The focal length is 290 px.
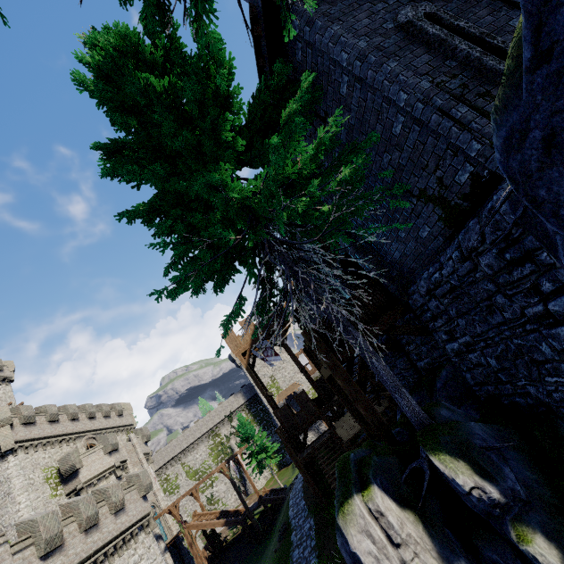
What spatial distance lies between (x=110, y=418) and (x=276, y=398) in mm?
27807

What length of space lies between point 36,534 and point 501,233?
24374 mm

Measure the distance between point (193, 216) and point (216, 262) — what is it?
7.22 feet

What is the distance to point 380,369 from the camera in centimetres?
540

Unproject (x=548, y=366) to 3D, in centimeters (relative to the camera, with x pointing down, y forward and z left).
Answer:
(139, 472, -440)

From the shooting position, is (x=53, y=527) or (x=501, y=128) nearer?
(x=501, y=128)

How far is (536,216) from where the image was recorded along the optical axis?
2145 mm

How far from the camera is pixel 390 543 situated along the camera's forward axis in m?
4.28

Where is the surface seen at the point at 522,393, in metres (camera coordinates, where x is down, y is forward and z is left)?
(2.20, 5.66, -4.75)

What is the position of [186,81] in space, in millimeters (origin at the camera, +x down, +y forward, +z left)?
(-2891, 4123, 1372)

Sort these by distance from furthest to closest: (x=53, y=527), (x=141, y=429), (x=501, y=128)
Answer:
(x=141, y=429) → (x=53, y=527) → (x=501, y=128)

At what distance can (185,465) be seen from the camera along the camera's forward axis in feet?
180

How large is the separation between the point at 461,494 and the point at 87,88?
34.6 ft

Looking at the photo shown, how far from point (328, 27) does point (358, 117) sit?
1676 millimetres

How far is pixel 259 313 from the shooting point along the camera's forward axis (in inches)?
286

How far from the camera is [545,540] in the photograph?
3.32 meters

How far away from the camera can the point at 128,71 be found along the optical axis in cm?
534

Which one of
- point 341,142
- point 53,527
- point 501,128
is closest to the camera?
point 501,128

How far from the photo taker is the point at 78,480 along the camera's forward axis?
27.8 meters

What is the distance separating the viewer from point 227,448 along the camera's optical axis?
180 feet

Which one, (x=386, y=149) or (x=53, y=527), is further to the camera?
(x=53, y=527)

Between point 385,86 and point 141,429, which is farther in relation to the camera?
point 141,429

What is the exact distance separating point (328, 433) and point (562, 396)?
1540 centimetres
